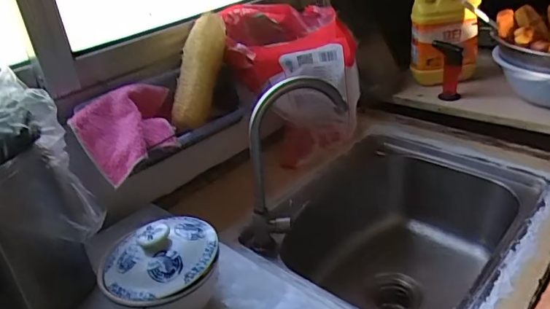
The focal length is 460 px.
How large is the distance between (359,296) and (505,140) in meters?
0.429

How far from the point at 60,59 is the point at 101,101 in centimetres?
8.3

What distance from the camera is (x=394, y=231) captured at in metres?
1.020

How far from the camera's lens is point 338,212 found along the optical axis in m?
1.028

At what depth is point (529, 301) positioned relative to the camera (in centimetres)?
61.0

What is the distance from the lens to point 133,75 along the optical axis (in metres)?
0.741

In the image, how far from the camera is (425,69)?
105.6 centimetres

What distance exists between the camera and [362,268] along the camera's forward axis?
37.78 inches

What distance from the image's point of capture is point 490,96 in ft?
3.178

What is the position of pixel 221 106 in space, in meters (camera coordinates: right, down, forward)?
(-0.096, -0.086, 0.833)

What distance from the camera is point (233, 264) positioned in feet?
2.091

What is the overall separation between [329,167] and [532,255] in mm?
399

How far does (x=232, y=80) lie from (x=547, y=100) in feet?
1.973

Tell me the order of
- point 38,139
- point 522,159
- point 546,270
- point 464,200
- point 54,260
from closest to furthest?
1. point 38,139
2. point 54,260
3. point 546,270
4. point 522,159
5. point 464,200

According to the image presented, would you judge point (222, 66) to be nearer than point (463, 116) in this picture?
Yes

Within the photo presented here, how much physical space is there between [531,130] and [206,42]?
2.120 ft

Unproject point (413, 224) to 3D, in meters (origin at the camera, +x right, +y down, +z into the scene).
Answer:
(0.308, 0.156, 1.026)

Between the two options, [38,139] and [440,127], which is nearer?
[38,139]

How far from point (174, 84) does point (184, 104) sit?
68 millimetres

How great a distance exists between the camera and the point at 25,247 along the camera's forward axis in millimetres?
542

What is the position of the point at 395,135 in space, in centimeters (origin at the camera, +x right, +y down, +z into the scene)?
(26.8, -4.1, 102.9)

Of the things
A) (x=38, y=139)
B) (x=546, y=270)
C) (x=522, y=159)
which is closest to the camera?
(x=38, y=139)
